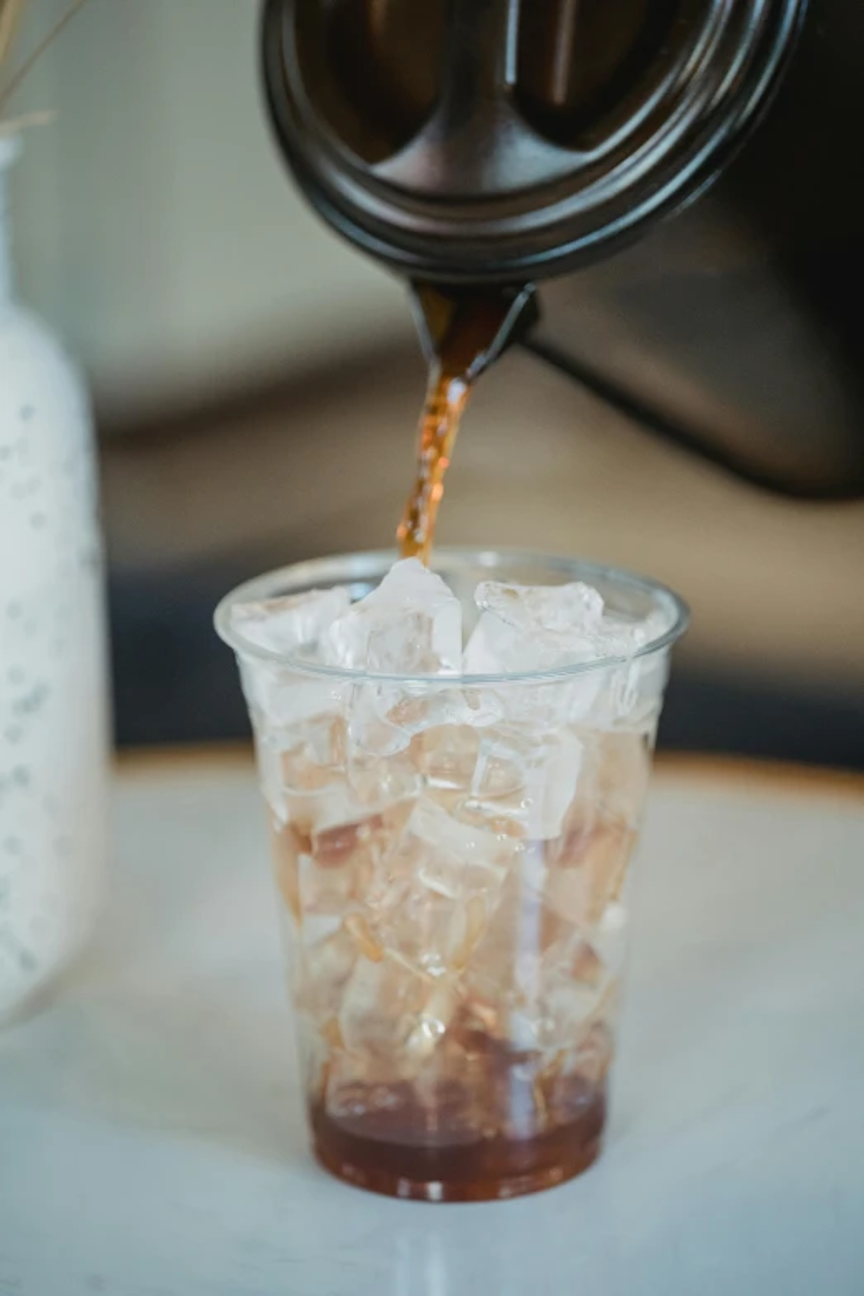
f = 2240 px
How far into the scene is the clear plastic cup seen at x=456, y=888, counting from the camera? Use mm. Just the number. 417
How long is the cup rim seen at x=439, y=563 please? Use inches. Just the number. 3.9
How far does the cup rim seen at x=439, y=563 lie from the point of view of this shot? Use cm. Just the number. 49.4
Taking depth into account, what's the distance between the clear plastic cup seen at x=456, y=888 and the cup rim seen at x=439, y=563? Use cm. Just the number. 10.0
